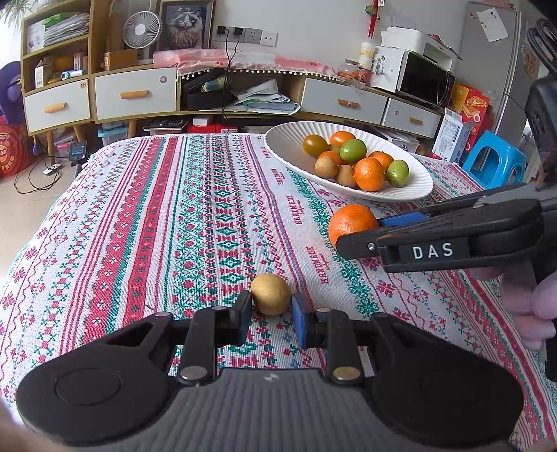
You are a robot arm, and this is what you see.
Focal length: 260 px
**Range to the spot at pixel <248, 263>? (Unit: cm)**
19.5 cm.

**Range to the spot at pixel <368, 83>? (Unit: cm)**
122.4 cm.

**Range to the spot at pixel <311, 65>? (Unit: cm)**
97.8 cm.

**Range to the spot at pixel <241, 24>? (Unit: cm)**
94.6 cm.

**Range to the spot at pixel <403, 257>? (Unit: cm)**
11.1 cm.

